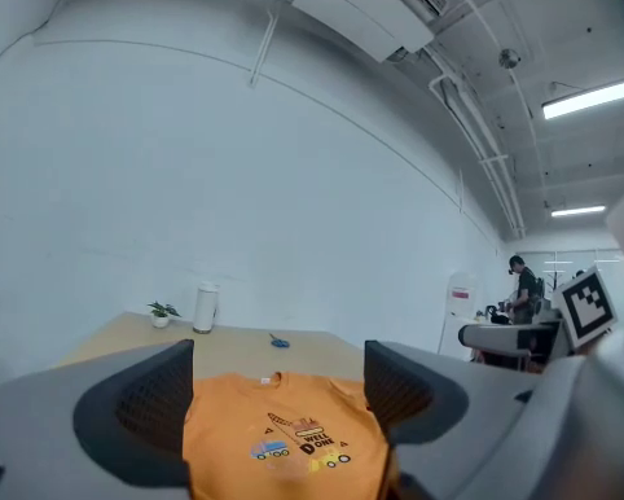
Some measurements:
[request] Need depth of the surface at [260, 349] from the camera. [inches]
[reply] 24.6 inches.
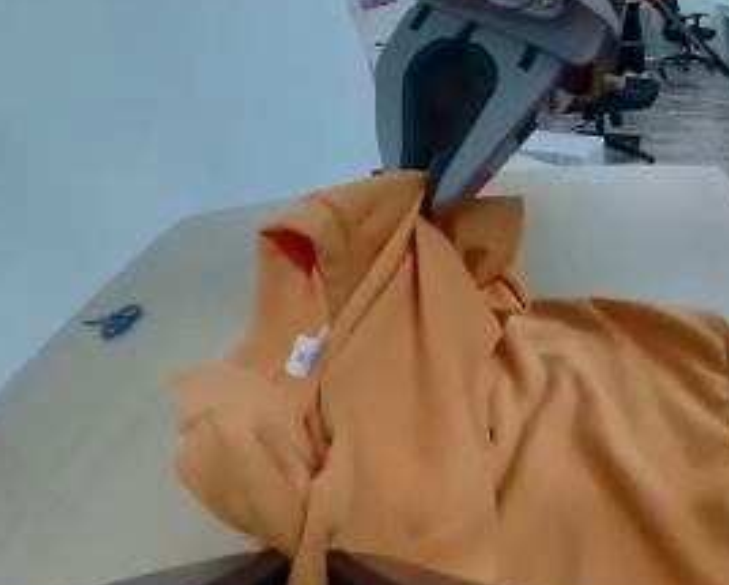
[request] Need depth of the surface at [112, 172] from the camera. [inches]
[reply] 28.4 inches.
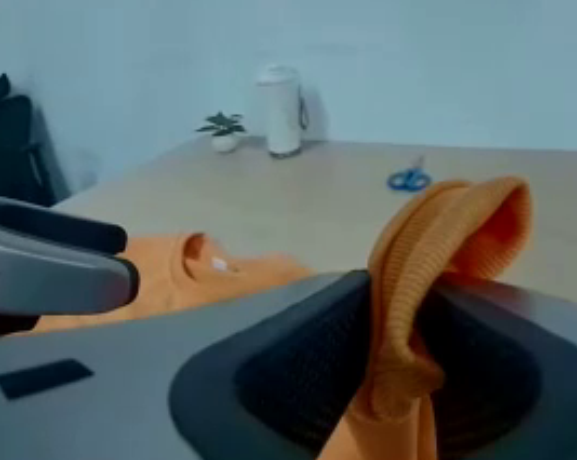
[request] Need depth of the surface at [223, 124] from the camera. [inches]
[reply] 29.8 inches.
